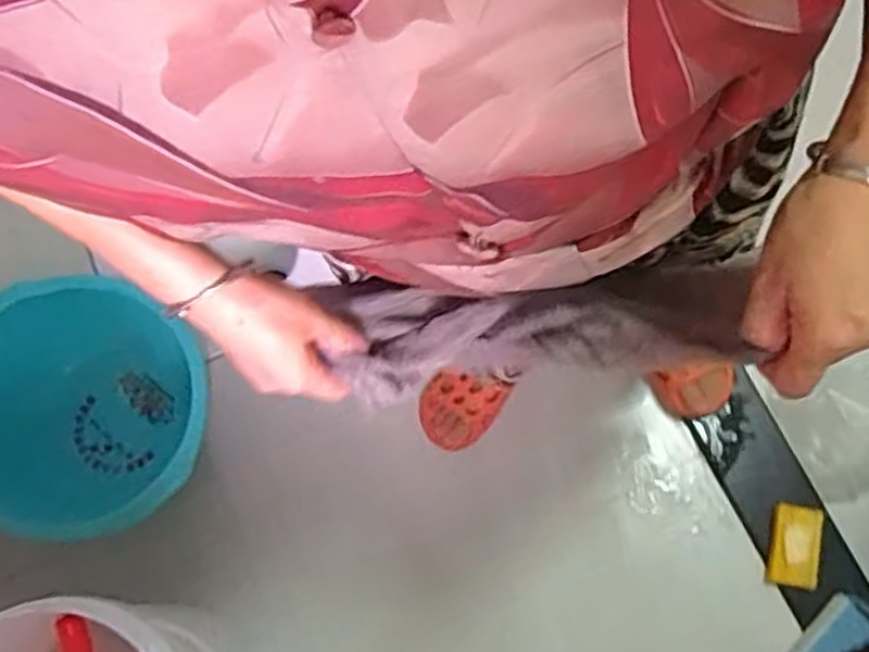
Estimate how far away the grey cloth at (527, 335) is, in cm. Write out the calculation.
Opposite edges: (307, 292), (755, 265)
Actual span ≈ 29.4 cm
Span in pixels = √((755 − 307)² + (292 − 265)²) = 449 px
Focal length ≈ 840 px
Distance = focal length × actual span / span in pixels = 840 × 29.4 / 449 = 55.0 cm
